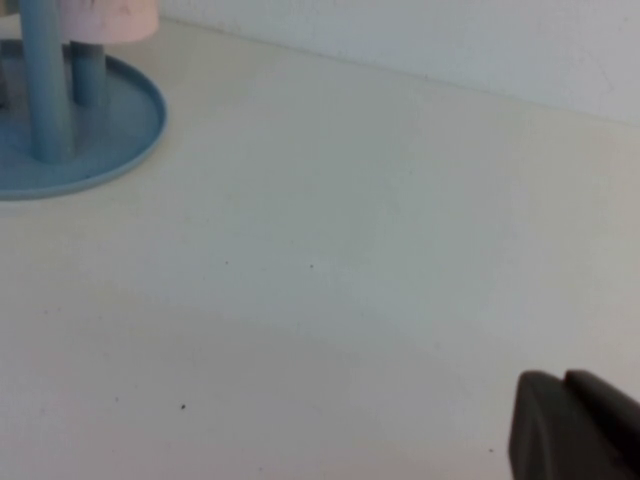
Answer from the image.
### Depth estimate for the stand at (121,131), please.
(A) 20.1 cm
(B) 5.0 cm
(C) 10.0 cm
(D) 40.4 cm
(D) 40.4 cm

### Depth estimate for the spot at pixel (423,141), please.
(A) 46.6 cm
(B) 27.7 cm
(A) 46.6 cm

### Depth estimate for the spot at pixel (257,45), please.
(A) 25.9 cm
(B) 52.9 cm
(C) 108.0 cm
(B) 52.9 cm

